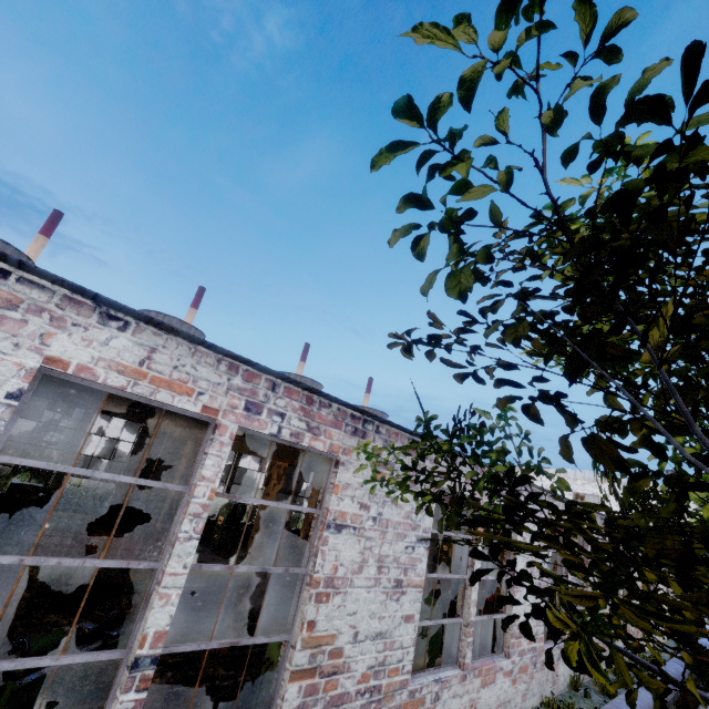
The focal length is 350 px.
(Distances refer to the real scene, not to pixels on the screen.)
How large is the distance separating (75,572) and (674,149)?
13.6 m

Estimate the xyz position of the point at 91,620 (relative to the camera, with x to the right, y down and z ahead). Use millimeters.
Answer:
(-3560, 3605, 4797)

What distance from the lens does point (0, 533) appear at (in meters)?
10.4

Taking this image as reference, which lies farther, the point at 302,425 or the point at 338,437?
the point at 338,437

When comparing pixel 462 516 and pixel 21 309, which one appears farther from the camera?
pixel 462 516

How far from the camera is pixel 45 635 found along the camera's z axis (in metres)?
4.02

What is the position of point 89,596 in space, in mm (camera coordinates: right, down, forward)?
(-6216, 5671, 8305)

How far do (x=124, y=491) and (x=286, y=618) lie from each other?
8204mm

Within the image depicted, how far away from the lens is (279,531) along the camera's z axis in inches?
308

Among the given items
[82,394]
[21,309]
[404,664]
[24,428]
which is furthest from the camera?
[24,428]

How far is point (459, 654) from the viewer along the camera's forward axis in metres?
7.01

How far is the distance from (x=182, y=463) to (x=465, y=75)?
13.8 meters

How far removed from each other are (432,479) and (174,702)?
5.84 metres

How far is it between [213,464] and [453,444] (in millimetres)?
2763

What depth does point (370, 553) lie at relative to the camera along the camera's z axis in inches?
219

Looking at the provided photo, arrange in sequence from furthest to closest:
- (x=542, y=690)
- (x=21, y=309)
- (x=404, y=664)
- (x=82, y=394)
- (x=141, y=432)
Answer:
1. (x=141, y=432)
2. (x=82, y=394)
3. (x=542, y=690)
4. (x=404, y=664)
5. (x=21, y=309)

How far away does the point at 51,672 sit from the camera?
4020mm

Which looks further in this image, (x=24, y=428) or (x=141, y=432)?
(x=24, y=428)

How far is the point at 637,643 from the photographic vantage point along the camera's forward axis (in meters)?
3.39

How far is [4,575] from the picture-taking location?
809 cm

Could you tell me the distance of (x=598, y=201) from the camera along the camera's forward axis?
12.5ft

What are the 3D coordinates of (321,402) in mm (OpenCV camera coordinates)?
(-480, 708, 5207)

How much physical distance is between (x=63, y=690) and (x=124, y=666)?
1.77m
